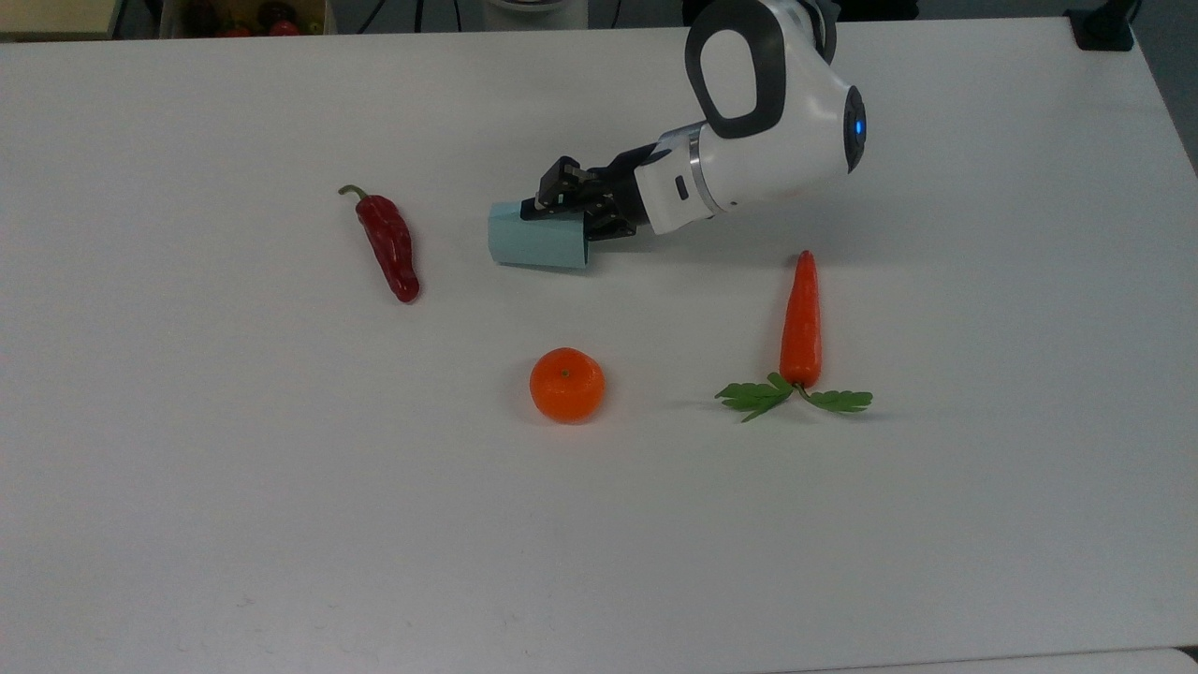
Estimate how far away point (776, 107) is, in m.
0.693
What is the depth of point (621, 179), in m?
0.800
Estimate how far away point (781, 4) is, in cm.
70.3
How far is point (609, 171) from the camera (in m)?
0.811
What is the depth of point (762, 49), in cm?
67.7
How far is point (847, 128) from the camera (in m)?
0.684
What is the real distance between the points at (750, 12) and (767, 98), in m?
0.070
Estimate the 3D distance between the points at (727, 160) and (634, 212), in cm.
11.4
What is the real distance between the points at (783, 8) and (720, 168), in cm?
14.1
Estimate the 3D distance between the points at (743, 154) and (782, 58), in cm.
8.4
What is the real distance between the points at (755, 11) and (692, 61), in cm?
6.5
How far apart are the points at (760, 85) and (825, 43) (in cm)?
13.3
